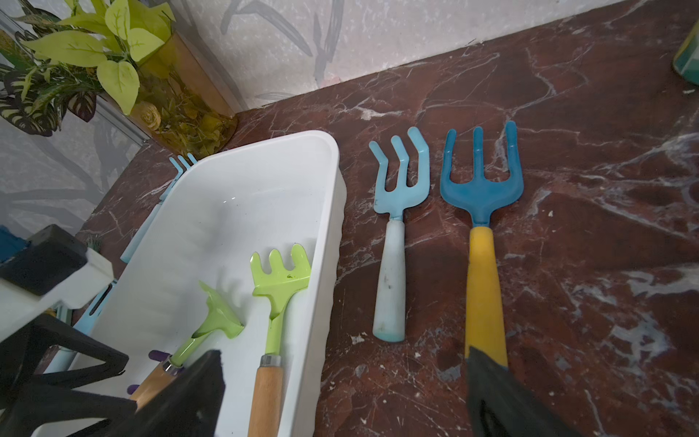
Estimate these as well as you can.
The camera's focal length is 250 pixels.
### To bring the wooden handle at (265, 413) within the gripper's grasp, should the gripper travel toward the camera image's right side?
no

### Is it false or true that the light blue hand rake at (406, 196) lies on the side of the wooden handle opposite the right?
false

